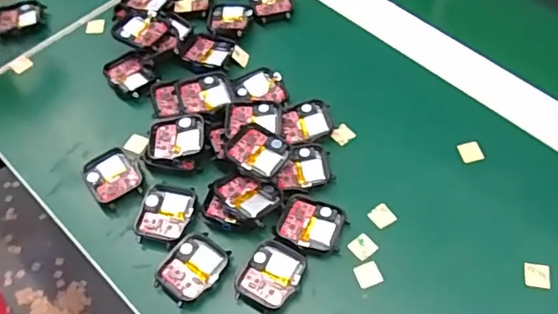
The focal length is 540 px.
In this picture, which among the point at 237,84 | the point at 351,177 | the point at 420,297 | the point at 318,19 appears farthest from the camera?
the point at 318,19

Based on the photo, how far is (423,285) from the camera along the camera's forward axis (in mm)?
353

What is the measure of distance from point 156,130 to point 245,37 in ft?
0.425

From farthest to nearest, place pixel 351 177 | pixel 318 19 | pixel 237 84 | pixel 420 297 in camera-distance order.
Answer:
pixel 318 19
pixel 237 84
pixel 351 177
pixel 420 297

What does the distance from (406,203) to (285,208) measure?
88mm

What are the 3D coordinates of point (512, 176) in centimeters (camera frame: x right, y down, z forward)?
(17.2, 1.4, 39.0)

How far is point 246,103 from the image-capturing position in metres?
0.425

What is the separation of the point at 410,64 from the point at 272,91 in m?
0.124

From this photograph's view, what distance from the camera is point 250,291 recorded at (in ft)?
1.152

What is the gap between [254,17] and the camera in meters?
0.495

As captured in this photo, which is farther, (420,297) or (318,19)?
(318,19)

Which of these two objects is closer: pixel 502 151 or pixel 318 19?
pixel 502 151

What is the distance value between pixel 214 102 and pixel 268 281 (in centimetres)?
15.4

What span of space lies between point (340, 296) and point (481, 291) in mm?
94

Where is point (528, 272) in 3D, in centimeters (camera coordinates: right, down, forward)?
(16.6, 7.7, 35.1)

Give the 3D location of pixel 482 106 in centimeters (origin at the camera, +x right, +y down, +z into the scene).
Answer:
(16.3, -4.0, 42.8)

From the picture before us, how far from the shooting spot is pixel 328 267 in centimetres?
36.3

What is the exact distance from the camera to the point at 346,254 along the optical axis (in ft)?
1.201

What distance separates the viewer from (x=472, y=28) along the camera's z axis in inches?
21.00

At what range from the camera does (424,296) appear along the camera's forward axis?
349 millimetres

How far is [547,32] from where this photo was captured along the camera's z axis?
49.9 cm

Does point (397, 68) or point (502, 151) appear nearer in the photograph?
point (502, 151)

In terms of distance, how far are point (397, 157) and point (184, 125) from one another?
0.165m
